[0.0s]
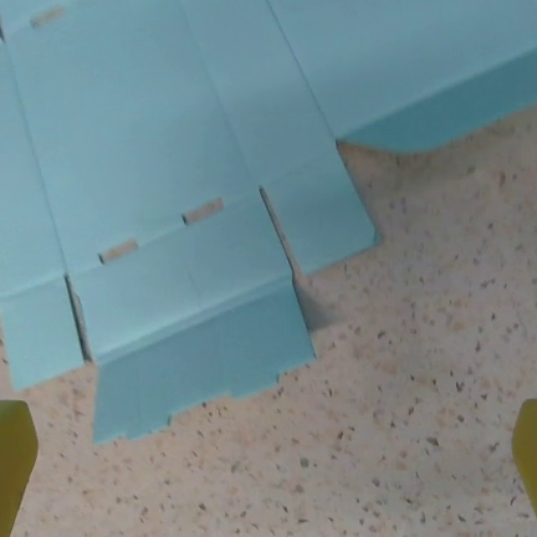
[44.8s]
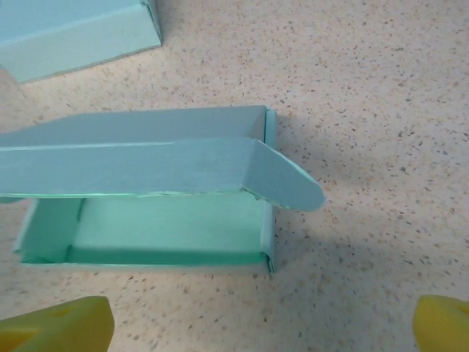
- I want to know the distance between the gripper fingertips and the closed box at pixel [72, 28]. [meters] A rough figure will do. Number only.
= 0.31
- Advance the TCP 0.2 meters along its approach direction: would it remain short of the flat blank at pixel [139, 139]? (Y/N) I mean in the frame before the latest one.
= N
